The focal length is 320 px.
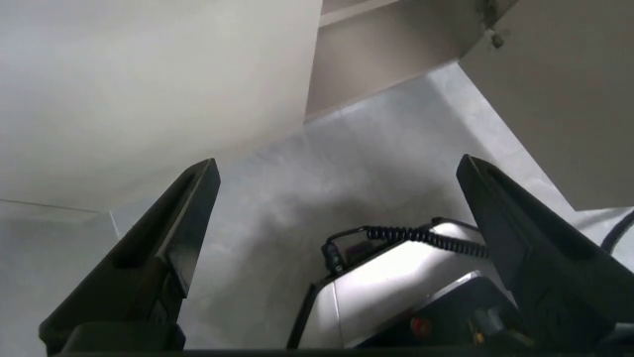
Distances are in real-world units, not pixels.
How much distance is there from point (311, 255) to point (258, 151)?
9.88 inches

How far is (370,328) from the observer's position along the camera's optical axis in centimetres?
47.6

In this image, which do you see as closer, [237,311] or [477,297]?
[477,297]

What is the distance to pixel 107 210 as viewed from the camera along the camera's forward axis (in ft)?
1.978

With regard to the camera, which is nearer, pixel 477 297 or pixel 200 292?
pixel 477 297

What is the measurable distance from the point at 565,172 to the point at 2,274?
3.432 ft

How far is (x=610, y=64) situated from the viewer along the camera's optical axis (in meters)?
0.459

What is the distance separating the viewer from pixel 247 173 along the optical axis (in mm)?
693

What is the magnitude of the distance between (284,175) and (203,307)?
1.047 feet

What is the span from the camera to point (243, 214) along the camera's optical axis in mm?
685

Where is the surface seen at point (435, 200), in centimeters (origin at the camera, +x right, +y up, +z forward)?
(26.9, -4.1, 73.8)

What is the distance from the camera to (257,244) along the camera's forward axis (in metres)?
0.683

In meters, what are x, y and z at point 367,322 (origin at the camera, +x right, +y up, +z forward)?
(0.073, -0.206, 0.475)

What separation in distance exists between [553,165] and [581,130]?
0.343 ft

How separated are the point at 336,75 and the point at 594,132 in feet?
1.475

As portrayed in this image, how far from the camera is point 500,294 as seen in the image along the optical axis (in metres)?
0.477

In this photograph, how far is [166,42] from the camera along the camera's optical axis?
0.229 meters

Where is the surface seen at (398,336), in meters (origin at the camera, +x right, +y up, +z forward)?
(0.118, -0.223, 0.468)

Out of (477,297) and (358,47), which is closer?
(477,297)

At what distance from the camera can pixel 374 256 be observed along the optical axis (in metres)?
0.475

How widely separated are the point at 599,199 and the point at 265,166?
0.645 meters
